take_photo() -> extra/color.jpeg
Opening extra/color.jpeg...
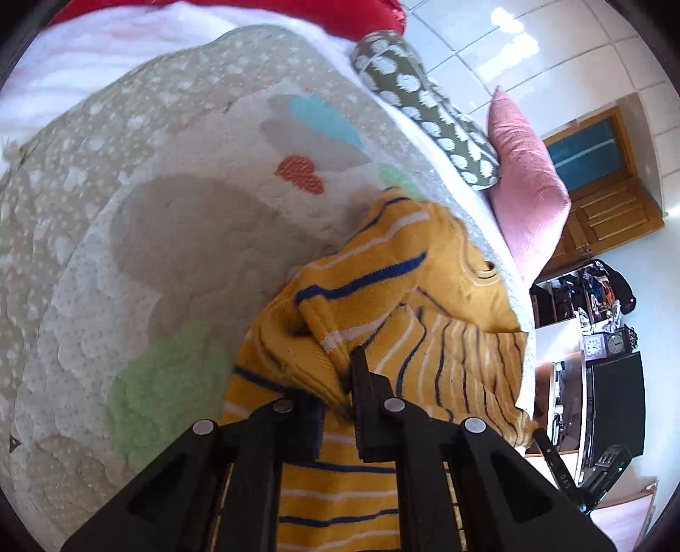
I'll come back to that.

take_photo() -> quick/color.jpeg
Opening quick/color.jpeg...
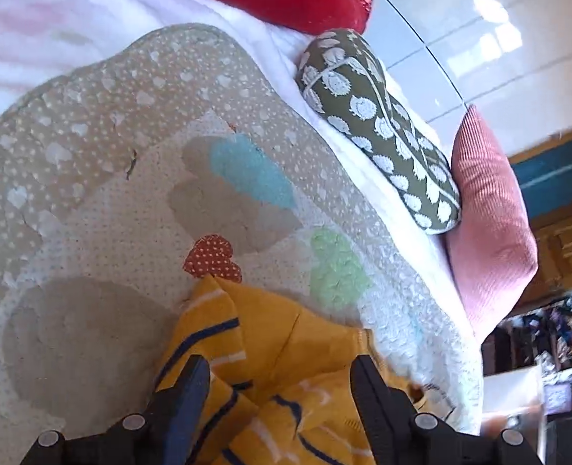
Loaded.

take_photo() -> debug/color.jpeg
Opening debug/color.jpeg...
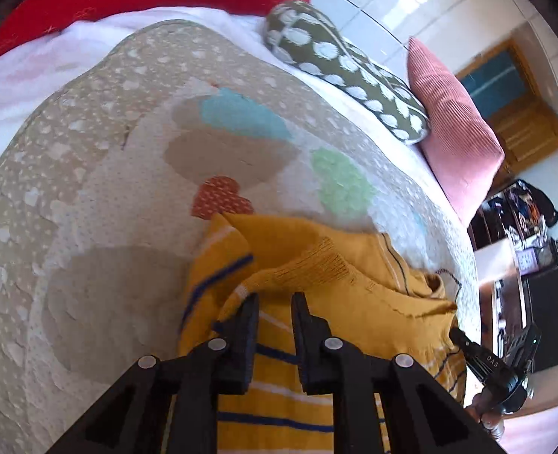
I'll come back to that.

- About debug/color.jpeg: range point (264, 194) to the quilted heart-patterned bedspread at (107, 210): 119 millimetres
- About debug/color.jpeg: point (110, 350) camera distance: 88 millimetres
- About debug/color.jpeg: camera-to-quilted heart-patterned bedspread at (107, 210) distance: 114 millimetres
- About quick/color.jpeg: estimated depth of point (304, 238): 293 millimetres
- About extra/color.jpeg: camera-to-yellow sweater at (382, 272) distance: 128 millimetres
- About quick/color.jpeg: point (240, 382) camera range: 172 millimetres
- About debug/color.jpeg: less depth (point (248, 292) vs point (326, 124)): point (248, 292)
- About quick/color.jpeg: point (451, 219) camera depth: 536 millimetres
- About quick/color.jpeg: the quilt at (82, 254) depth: 148 millimetres
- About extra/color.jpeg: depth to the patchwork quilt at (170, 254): 123 millimetres
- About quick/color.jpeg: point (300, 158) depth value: 324 millimetres
